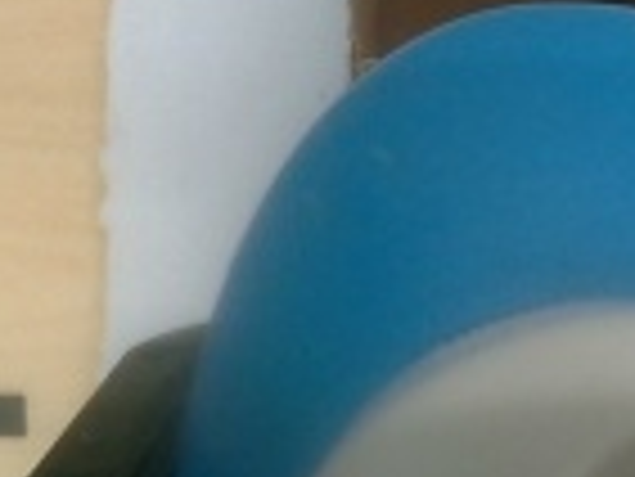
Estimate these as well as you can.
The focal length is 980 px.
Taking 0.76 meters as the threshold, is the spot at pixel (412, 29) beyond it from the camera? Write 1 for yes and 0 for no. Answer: 0
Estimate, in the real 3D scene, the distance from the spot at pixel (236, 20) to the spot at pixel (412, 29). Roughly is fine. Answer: ~0.08 meters.
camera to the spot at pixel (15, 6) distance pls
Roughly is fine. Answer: ~0.47 meters.
